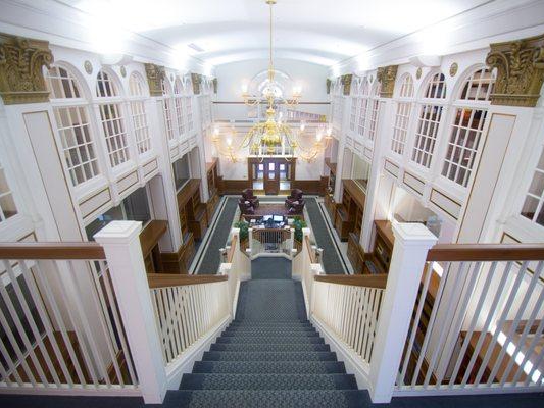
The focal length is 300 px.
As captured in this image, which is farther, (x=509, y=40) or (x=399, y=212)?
(x=399, y=212)

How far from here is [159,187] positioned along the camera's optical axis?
754 cm

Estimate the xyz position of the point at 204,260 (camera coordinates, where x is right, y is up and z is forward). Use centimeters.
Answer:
(-215, -181, 961)

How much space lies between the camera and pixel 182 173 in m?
10.8

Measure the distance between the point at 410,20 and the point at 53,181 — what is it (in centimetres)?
562

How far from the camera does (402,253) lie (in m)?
1.56

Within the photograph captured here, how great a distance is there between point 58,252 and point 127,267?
37 centimetres

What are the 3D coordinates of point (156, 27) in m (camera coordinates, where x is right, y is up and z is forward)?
(-2.10, 3.22, 5.47)

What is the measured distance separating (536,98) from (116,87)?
6.13 m

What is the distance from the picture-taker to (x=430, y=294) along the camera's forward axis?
5.28 m

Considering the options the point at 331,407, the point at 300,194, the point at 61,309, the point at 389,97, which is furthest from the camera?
the point at 300,194

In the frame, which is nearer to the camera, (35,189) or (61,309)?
(35,189)

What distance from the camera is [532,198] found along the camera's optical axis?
10.9 ft

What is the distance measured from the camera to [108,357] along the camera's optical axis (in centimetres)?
447

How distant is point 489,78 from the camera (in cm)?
404

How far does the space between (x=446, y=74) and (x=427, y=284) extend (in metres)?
4.28

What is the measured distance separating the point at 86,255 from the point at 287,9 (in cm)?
516

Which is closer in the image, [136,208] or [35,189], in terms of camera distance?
[35,189]

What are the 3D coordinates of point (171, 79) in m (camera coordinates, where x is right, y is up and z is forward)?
(-2.69, 3.36, 8.08)

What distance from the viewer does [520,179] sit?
335cm

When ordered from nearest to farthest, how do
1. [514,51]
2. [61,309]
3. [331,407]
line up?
[331,407] < [514,51] < [61,309]

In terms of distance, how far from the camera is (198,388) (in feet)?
7.73

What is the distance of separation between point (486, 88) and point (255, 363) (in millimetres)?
4625
